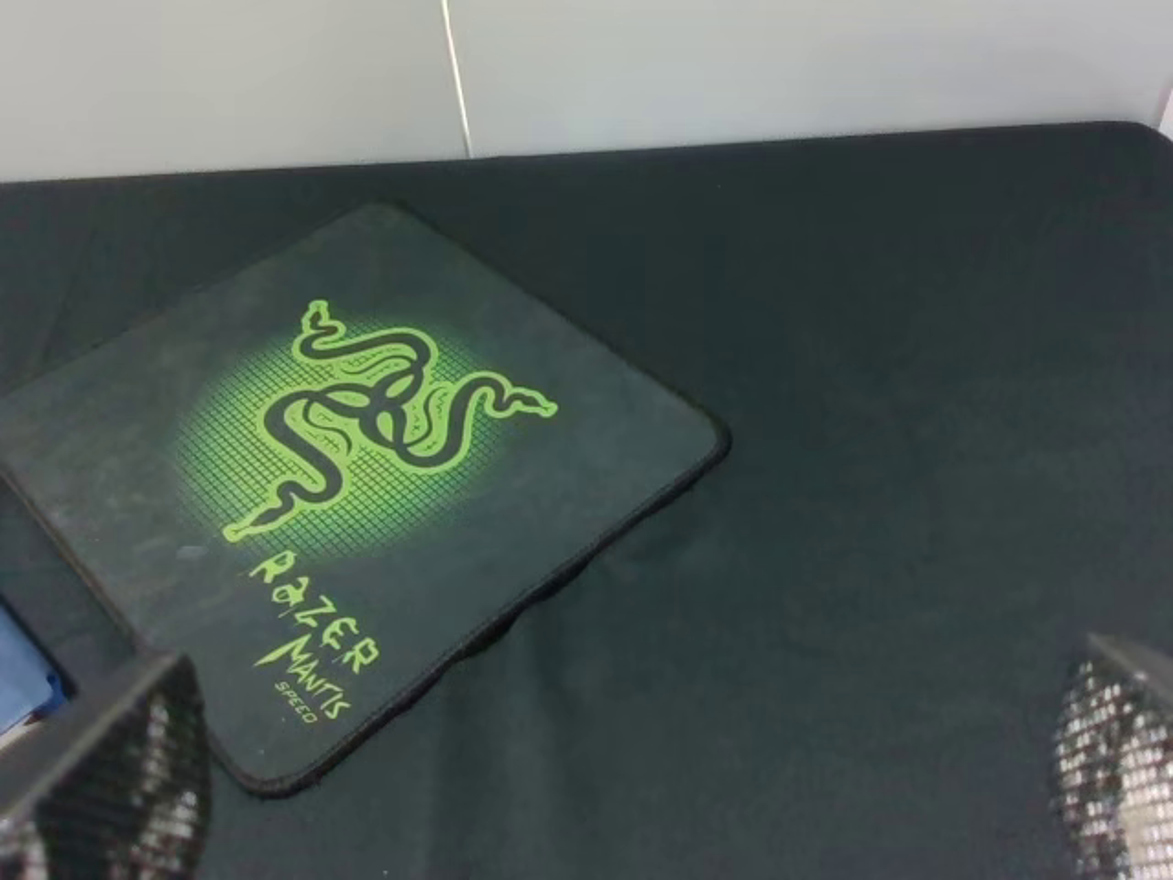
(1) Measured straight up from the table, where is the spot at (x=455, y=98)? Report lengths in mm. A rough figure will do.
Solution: Its height is 36 millimeters.
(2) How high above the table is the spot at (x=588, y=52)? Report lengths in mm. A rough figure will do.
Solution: It's 59 millimeters up.
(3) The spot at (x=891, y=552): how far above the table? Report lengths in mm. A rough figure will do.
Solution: Its height is 0 millimeters.
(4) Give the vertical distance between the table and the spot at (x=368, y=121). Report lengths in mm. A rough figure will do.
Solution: Its height is 25 millimeters.
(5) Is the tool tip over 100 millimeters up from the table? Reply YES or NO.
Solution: YES
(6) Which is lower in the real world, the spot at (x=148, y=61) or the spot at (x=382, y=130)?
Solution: The spot at (x=382, y=130) is lower.
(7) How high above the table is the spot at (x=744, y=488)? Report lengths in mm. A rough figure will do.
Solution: It's 0 millimeters up.
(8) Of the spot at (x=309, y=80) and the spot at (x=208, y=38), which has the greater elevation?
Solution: It's the spot at (x=208, y=38).
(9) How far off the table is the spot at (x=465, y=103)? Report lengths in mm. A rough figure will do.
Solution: It's 33 millimeters up.
